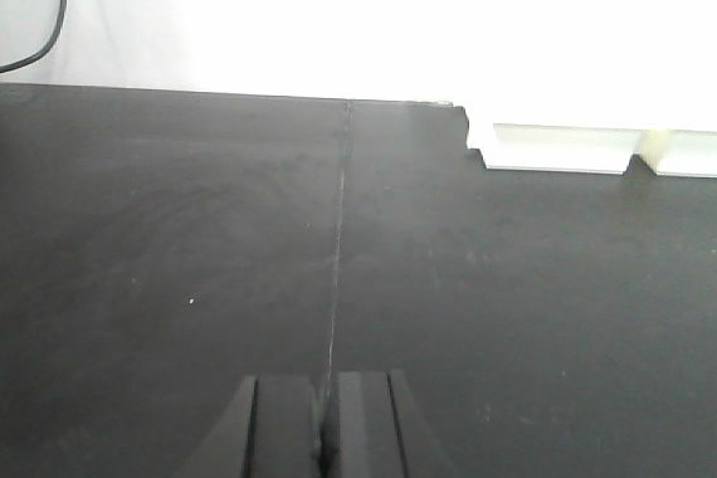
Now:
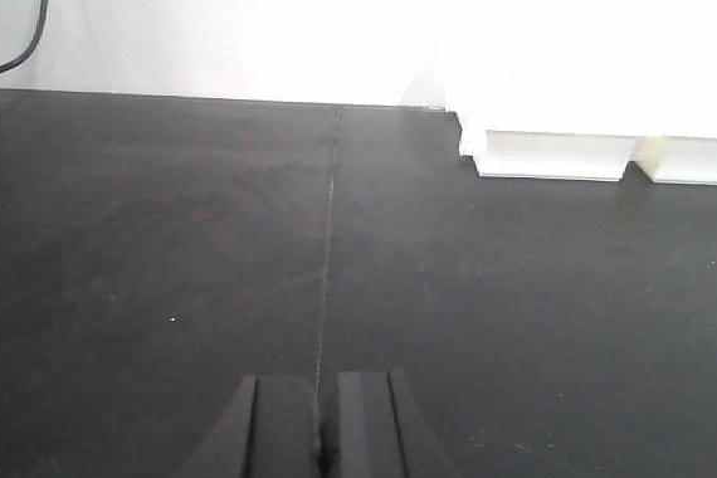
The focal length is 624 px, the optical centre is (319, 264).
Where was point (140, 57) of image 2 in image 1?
[155, 52]
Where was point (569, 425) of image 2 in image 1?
[570, 401]
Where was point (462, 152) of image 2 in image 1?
[469, 145]
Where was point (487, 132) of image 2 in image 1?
[494, 126]
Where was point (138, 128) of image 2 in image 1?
[154, 122]
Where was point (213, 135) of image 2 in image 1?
[226, 128]
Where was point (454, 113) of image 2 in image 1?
[462, 108]
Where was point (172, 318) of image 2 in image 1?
[191, 300]
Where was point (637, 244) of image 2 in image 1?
[639, 234]
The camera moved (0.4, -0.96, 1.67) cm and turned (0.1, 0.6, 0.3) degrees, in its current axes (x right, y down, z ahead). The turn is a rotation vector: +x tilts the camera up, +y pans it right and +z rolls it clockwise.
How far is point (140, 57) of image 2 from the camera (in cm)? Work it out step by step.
Same point in image 1: (155, 52)
Lens distortion: small
Without the rotation = (155, 52) rotated by (-0.1, -0.6, -0.3) degrees = (147, 53)
Parallax in x = 147 - 140 = 7 px, too small to triangulate
Estimated depth ≈ 74.6 cm
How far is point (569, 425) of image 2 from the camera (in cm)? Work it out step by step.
Same point in image 1: (570, 401)
Lens distortion: small
Without the rotation = (570, 401) rotated by (-0.1, -0.6, -0.3) degrees = (563, 400)
Parallax in y = 400 - 425 = -25 px
Pixels from centre = 400 - 264 = 136 px
Depth = (focal length × move down - pixels from centre × move ahead) / parallax = (624 × (-0.96) - 136 × 1.67) / (-25) = (-599.04 - 227.12) / (-25) = -826.16 / (-25) = 33.0 cm
